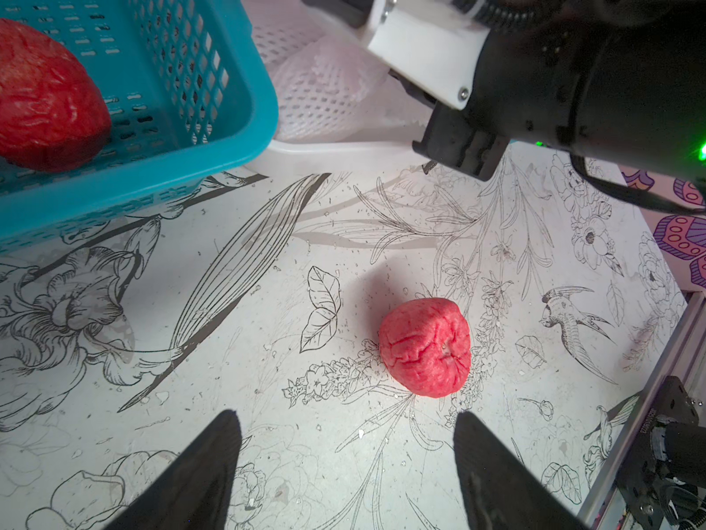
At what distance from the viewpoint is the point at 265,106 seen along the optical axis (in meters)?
0.148

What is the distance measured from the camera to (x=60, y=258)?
0.604 feet

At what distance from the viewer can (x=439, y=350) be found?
21.3 centimetres

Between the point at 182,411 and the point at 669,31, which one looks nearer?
the point at 669,31

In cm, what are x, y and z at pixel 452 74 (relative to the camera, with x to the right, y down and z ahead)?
(4.8, -8.6, 14.2)

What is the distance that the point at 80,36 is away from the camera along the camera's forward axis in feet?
0.686

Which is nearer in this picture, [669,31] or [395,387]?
[669,31]

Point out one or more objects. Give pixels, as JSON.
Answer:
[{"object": "white plastic tub", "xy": [343, 146]}]

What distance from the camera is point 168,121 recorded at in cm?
22.1

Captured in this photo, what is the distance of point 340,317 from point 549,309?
0.273 metres

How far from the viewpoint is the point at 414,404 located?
0.266 metres

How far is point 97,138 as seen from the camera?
17.8cm

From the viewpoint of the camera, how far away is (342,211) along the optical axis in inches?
10.77

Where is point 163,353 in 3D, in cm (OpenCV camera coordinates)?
(-12.7, 5.5, 19.8)

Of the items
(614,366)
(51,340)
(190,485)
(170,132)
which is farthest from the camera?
(614,366)

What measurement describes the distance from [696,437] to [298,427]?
18.50 inches

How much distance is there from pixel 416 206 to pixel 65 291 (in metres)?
0.285

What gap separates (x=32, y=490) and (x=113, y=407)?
4.8cm
